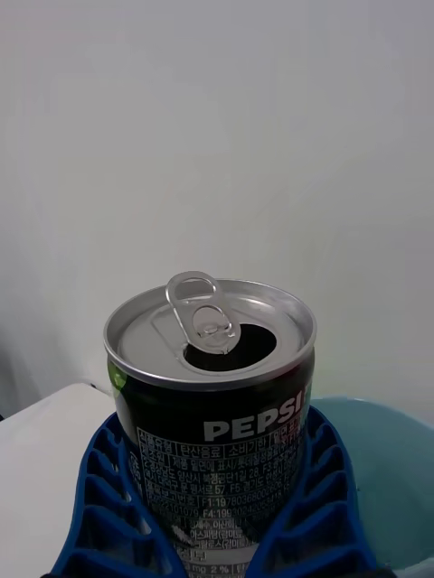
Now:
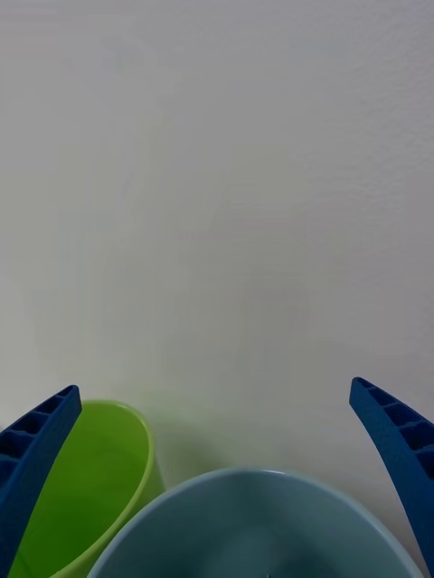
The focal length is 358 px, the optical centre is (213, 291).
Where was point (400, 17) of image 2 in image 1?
out of view
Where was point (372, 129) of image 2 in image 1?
out of view
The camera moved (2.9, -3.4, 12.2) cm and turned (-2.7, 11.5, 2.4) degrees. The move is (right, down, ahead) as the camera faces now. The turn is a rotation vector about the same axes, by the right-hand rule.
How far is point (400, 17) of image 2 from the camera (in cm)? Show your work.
In image 1: out of view, so can't triangulate
Depth ≈ 19.9 cm
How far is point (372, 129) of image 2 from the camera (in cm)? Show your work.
In image 1: out of view, so can't triangulate
Depth ≈ 22.0 cm
